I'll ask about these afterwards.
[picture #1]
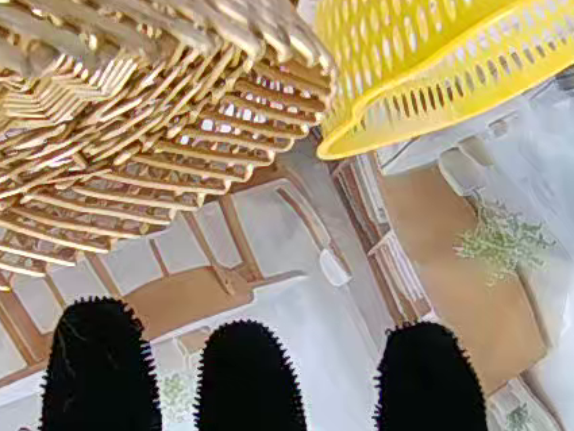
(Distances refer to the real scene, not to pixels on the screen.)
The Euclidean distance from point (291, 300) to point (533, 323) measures forty-four centimetres.
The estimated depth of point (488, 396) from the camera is one hundred centimetres.
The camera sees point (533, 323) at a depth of one hundred eight centimetres.
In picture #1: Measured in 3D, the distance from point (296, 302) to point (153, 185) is fifty-three centimetres.
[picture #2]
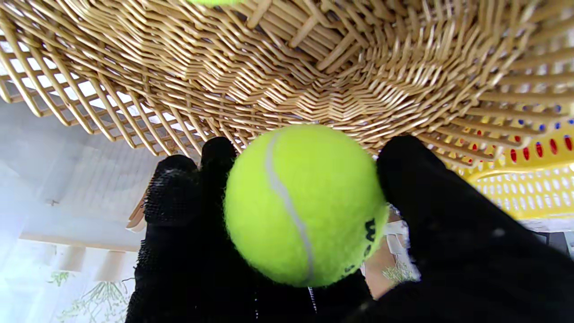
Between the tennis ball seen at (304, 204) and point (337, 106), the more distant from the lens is point (337, 106).
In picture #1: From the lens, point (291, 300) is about eighty-four centimetres away.
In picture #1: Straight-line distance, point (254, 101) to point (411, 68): six centimetres.
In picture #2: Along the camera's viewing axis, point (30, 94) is fifteen centimetres out.
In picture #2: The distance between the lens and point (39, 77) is fifteen centimetres.
